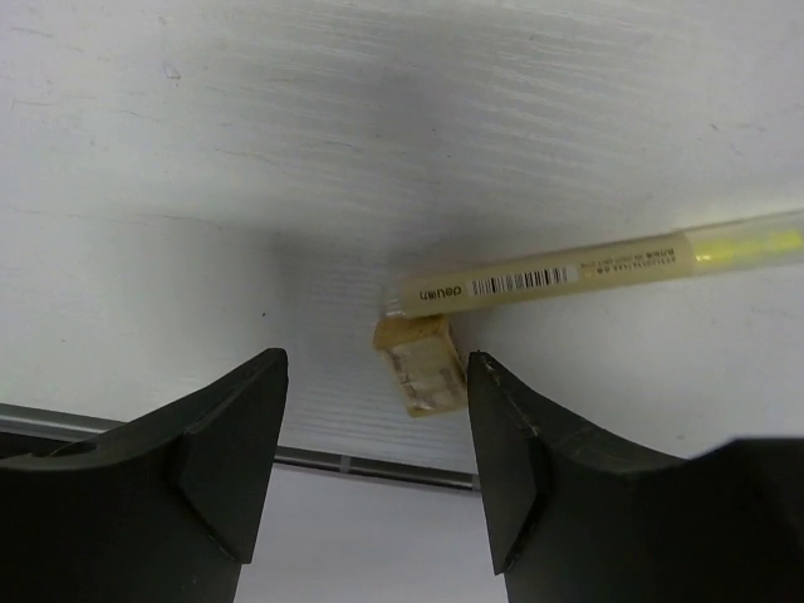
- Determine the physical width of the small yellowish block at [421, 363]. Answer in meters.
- approximately 0.021 meters
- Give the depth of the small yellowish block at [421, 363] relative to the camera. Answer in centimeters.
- approximately 14.7 centimeters
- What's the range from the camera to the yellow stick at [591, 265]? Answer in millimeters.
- approximately 131 millimeters
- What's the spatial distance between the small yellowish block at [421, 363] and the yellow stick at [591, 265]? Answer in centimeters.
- approximately 5.5 centimeters
